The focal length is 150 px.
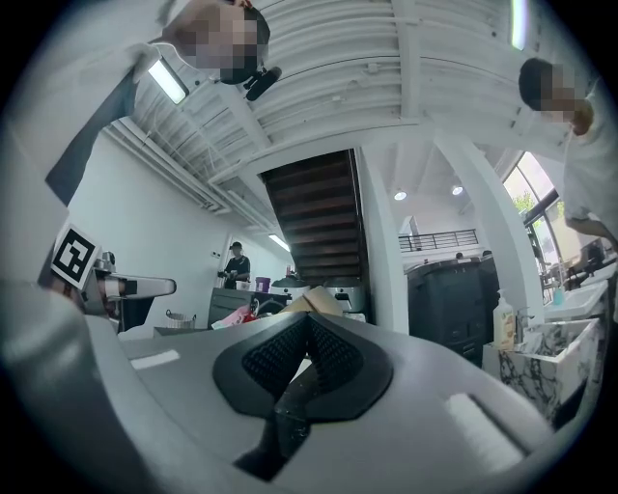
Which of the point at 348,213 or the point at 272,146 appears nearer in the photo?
the point at 272,146

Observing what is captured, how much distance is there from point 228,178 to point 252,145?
2.001 feet

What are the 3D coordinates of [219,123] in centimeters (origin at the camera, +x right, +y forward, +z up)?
(-104.7, 124.9, 139.7)

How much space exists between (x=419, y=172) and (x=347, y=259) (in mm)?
4492

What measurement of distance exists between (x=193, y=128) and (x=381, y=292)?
2.79 m

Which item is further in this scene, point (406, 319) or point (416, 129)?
point (416, 129)

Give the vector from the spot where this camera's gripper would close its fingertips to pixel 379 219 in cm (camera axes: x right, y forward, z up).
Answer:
(53.5, 91.8, 23.5)

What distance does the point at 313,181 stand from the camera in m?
1.90

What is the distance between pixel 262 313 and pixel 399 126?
2.08 m

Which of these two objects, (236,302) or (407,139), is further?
(407,139)

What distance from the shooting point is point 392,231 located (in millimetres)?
942

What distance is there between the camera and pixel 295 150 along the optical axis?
56.91 inches

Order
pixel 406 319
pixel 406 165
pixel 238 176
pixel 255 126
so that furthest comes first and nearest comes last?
pixel 406 165 → pixel 238 176 → pixel 255 126 → pixel 406 319

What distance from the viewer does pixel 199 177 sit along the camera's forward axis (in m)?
1.92

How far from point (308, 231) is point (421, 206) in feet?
18.35

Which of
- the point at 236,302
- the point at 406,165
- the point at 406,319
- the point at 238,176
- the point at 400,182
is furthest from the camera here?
the point at 400,182

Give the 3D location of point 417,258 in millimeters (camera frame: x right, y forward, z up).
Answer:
(4160, 4854, -557)

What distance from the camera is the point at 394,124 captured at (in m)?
1.06

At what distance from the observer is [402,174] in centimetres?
430.2

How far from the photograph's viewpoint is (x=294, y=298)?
1.69m

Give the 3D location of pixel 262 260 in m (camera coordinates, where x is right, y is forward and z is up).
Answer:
(-1.188, 3.540, -0.411)

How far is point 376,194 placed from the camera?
108.2 centimetres

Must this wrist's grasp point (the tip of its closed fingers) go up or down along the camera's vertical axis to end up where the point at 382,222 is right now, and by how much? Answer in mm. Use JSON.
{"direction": "up", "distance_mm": 208}

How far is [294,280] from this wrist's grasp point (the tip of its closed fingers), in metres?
1.74

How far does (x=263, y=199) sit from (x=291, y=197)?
0.51 metres

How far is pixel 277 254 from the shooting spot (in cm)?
414.1

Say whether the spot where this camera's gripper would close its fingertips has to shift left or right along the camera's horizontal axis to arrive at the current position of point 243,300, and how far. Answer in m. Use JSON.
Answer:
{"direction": "left", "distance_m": 0.492}
